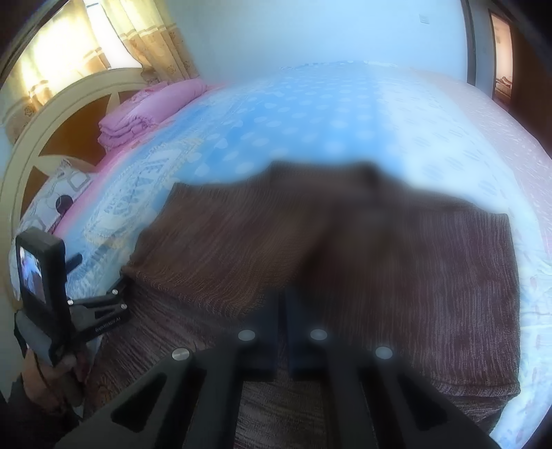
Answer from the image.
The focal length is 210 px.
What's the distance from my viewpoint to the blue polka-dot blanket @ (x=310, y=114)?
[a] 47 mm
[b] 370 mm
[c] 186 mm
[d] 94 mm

b

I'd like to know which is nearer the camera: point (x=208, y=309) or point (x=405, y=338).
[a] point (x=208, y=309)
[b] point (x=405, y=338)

b

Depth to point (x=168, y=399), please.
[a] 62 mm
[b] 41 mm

b

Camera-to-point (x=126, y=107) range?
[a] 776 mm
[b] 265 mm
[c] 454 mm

a

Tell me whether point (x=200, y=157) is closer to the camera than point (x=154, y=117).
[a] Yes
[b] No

a

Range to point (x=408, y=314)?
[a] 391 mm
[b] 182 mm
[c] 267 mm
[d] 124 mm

d

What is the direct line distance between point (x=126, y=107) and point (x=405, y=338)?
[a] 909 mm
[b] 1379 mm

b

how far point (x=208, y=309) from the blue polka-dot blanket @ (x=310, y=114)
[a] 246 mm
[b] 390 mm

b

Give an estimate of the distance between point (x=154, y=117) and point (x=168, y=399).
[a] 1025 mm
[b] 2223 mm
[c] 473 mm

a

